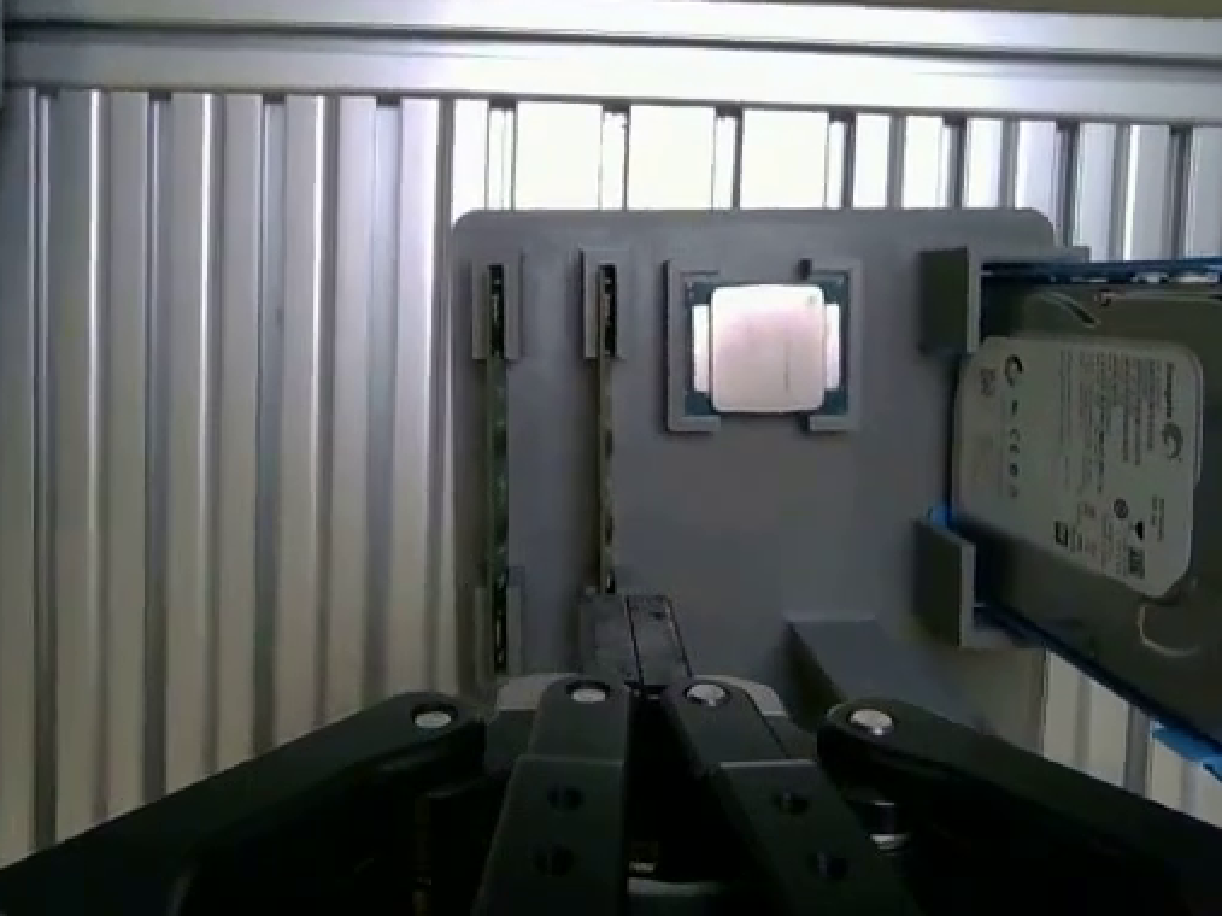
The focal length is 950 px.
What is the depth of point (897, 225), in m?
0.325
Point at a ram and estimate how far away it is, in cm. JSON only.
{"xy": [601, 437], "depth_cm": 32.4}
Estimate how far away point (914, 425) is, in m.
0.329
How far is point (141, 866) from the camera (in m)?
0.076
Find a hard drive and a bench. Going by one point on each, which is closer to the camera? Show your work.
Hard drive: at (1114, 459), depth ≈ 23.6 cm
Bench: at (213, 437), depth ≈ 33.6 cm
Comparison: 23.6 < 33.6
Closer to the camera: hard drive
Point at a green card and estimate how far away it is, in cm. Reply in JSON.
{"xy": [495, 459], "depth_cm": 31.9}
